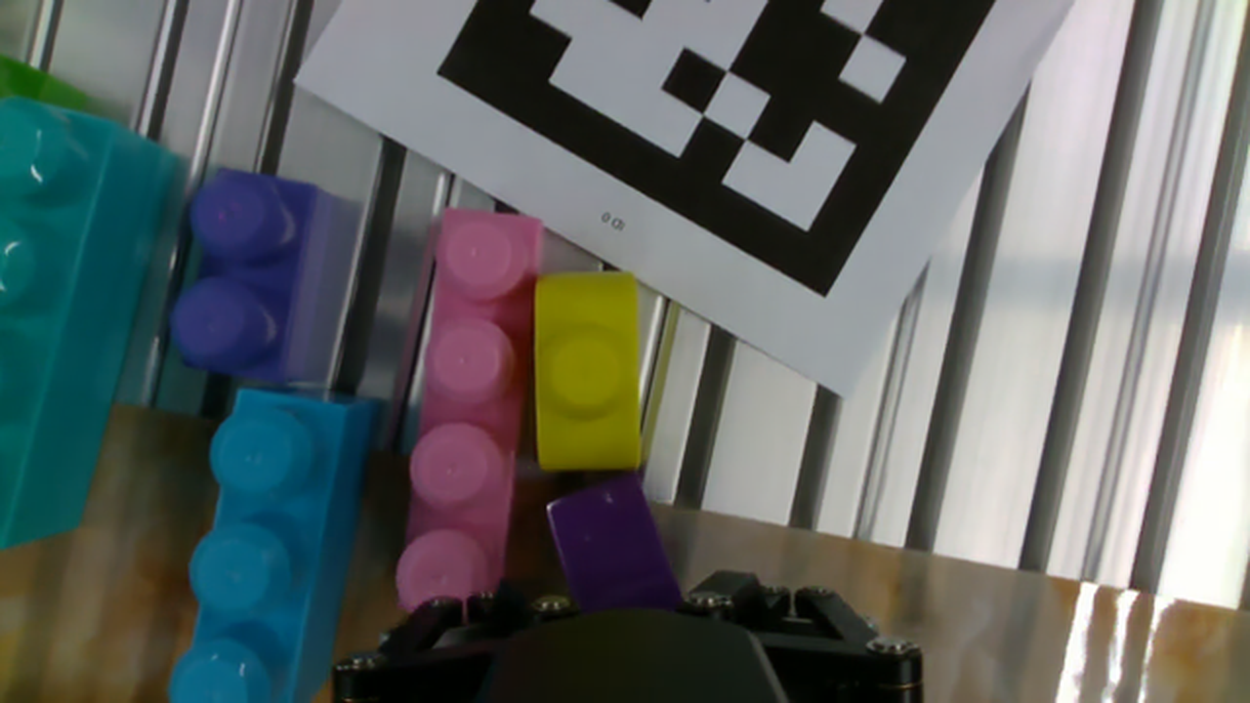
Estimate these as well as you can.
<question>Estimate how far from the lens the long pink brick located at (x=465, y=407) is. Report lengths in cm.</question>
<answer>26.5 cm</answer>
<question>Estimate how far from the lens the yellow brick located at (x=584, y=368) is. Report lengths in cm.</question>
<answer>24.4 cm</answer>
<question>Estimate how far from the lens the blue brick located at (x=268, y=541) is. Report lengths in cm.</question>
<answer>23.8 cm</answer>
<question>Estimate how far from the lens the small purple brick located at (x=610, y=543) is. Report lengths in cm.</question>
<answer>26.5 cm</answer>
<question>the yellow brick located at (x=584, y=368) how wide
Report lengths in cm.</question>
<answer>3.0 cm</answer>
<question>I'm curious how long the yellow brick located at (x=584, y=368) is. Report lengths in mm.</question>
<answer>60 mm</answer>
